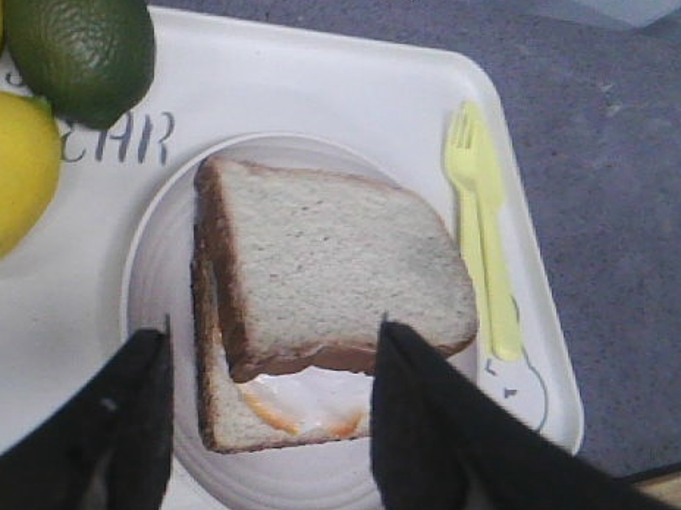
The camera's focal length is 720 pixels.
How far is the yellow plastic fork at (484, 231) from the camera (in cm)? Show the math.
Actual size ≈ 16.3 cm
Opposite edges: (460, 109), (509, 359)
Size in pixels = √((509 − 460)² + (359 − 109)²) = 255 px
Depth = focal length × actual size / size in pixels = 720 × 16.3 / 255 = 46.0 cm
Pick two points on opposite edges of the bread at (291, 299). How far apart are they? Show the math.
Actual size ≈ 14.2 cm
Opposite edges: (193, 305), (472, 290)
Size in pixels = √((472 − 193)² + (305 − 290)²) = 279 px
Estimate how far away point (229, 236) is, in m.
0.311
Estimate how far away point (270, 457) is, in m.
0.337
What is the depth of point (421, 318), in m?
0.336
